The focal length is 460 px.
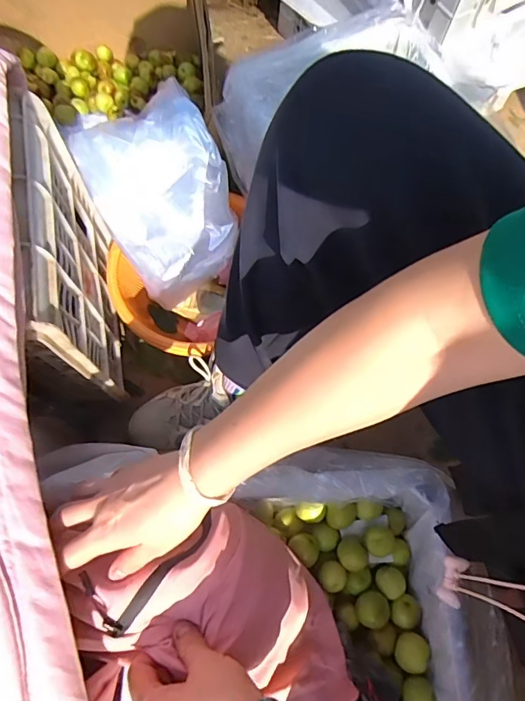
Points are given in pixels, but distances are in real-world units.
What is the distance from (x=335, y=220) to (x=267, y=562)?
29.9 centimetres

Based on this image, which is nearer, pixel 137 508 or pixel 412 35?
pixel 137 508

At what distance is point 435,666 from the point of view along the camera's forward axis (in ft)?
1.48

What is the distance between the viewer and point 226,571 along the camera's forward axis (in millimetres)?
364

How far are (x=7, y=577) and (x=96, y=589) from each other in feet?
0.25

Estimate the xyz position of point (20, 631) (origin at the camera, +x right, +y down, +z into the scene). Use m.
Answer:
(-0.153, 0.178, 0.288)

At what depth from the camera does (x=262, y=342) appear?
47.3 centimetres

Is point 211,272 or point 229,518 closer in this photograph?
point 229,518

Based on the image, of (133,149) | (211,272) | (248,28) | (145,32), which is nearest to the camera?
(133,149)

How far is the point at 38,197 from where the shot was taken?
466 millimetres

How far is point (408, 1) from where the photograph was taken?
2.218ft

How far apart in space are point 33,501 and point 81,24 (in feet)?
2.91

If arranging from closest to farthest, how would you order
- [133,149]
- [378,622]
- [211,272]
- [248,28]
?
[378,622]
[133,149]
[211,272]
[248,28]

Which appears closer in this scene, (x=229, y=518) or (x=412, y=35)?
(x=229, y=518)

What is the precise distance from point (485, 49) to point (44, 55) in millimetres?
788

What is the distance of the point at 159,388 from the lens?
724 millimetres

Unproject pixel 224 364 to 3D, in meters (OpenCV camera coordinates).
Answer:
(-0.045, 0.017, 0.538)

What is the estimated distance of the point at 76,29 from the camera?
2.776 feet

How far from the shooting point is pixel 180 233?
0.63m

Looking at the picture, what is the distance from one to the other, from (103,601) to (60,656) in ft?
0.17

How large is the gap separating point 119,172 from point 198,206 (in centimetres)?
11.4

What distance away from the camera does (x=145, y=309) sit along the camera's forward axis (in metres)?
0.73

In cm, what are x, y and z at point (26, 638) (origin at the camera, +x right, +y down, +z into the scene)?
(-14.9, 18.2, 28.8)
